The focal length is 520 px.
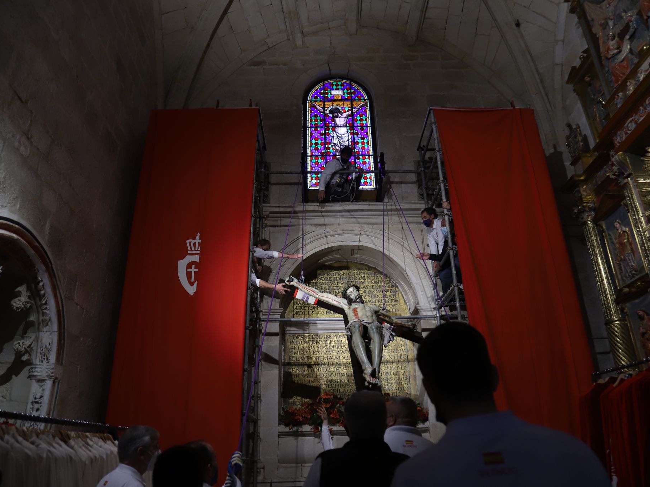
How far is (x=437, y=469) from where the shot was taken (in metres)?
1.12

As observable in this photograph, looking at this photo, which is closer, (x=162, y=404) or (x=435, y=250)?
(x=162, y=404)

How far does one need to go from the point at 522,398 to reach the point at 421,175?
12.9ft

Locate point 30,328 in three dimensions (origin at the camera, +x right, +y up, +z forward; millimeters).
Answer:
(-2676, -773, 4720)

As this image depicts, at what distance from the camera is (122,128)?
6810 mm

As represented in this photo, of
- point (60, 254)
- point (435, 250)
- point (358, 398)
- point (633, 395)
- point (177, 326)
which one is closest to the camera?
point (358, 398)

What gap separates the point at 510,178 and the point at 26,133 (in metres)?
5.63

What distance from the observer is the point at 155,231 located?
6.50 meters

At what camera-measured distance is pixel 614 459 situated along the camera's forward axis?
175 inches

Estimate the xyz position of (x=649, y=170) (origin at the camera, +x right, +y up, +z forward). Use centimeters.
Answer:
(373, 84, 600)

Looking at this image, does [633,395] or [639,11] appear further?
[639,11]

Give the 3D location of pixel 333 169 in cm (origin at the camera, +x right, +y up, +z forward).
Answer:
(13, 117, 816)

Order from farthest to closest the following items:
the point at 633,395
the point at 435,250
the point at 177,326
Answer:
1. the point at 435,250
2. the point at 177,326
3. the point at 633,395

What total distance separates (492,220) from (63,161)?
4980mm

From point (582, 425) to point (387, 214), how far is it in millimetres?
4044

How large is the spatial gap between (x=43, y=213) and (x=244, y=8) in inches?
229

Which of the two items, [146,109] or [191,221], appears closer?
[191,221]

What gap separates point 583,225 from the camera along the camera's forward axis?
738cm

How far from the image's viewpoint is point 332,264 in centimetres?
849

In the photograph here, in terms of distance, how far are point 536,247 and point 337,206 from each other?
3013 mm

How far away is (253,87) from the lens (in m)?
9.32

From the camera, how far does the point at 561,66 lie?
8.60 meters

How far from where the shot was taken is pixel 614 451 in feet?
14.7
